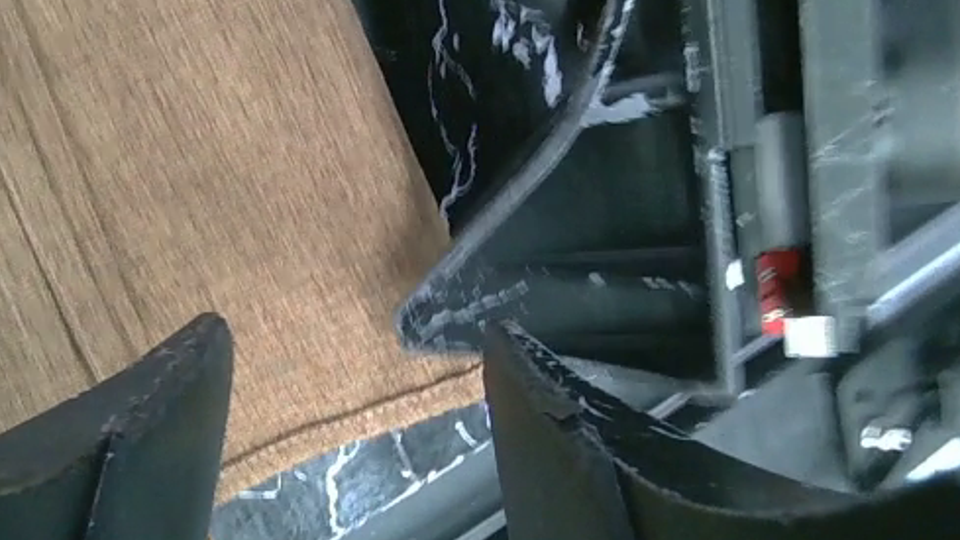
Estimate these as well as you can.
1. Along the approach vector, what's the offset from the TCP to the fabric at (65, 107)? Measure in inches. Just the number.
2.3
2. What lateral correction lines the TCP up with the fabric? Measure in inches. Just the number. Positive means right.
-2.8
